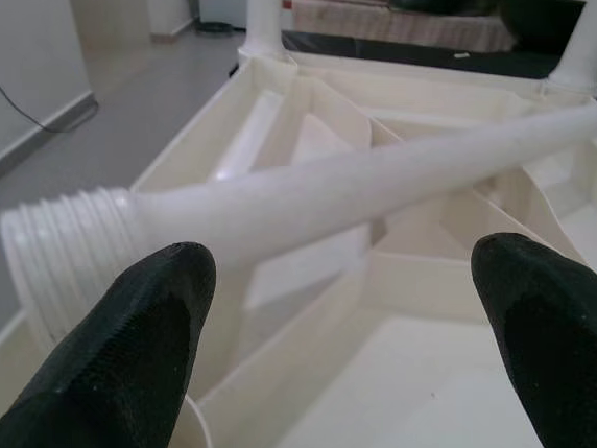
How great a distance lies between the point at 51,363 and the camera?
0.204 ft

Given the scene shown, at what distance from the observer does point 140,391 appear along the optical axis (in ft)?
0.218

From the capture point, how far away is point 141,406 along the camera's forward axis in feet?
0.220

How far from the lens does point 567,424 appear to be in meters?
0.068

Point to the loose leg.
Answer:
(368, 181)

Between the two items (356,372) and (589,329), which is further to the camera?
(356,372)

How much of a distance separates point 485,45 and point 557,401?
939 mm

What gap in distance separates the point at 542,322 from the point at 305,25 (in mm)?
978

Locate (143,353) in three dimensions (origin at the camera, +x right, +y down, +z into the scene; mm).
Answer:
(-25, 20, 67)

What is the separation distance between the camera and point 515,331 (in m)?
0.082

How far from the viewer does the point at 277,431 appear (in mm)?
148

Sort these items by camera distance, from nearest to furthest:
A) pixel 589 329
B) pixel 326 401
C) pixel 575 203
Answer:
pixel 589 329
pixel 326 401
pixel 575 203

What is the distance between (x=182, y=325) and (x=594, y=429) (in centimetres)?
7.0

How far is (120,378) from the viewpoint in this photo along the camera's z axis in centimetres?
6.2

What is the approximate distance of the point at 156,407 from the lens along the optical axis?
0.236ft

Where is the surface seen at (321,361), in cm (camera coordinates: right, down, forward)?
(0.9, 5.5, 16.8)

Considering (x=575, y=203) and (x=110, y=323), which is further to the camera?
(x=575, y=203)
